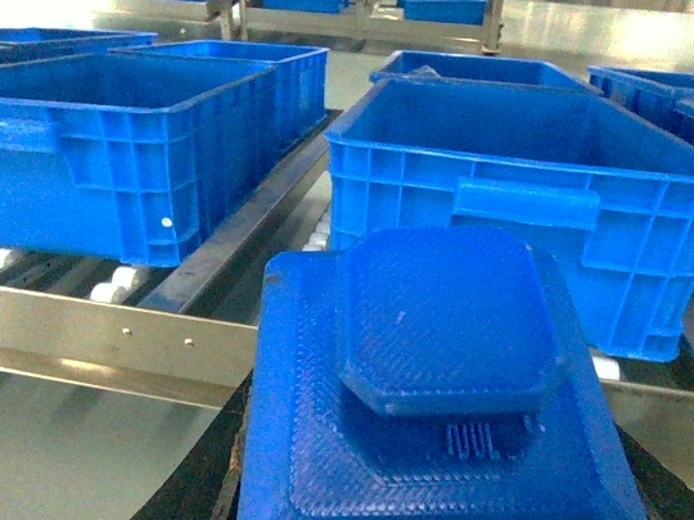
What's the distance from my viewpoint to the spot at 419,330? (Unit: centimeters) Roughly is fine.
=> 6 centimeters
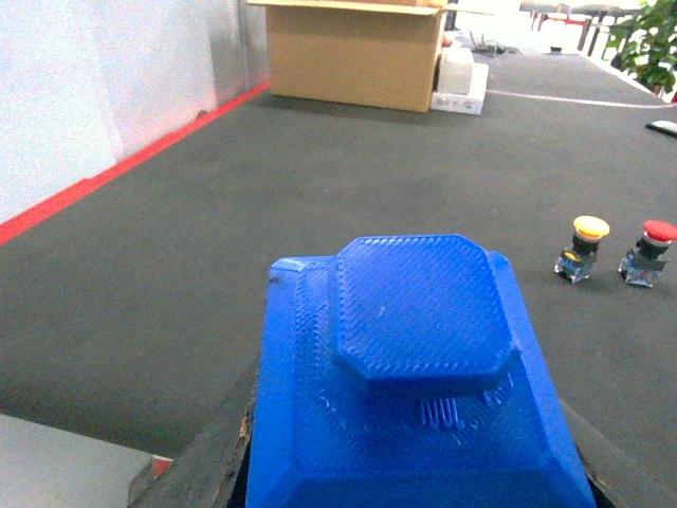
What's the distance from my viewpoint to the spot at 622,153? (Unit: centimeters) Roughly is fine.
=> 98 centimeters
